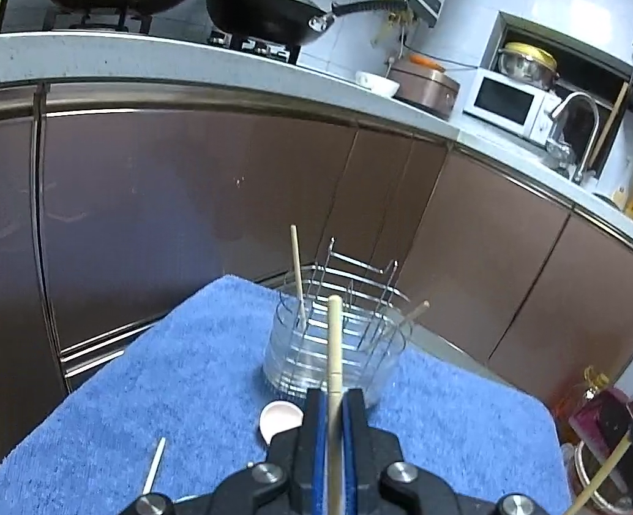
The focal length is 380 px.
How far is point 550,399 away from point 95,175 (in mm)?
1441

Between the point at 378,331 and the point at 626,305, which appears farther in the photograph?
the point at 626,305

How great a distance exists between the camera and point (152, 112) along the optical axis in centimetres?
37.5

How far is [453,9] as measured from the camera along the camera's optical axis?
1510 mm

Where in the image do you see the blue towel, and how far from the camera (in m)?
[127, 439], 0.298 m

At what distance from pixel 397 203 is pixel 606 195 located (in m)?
1.07

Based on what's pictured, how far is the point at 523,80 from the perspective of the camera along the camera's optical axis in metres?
1.40

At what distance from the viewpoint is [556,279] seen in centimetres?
103.9

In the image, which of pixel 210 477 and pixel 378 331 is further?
pixel 378 331

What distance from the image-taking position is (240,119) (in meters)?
0.48

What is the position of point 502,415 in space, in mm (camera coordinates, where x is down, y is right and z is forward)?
(230, 277, 472)

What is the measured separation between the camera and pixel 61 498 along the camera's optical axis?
0.22 metres

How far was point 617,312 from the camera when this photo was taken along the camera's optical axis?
91.5cm

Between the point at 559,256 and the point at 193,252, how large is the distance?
107.6 cm

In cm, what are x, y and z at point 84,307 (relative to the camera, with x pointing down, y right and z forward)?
(5.6, -30.0, 41.3)

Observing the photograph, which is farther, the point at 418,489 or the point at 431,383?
the point at 431,383

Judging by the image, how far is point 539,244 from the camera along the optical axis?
1062mm

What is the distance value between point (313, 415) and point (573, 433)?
1.08m
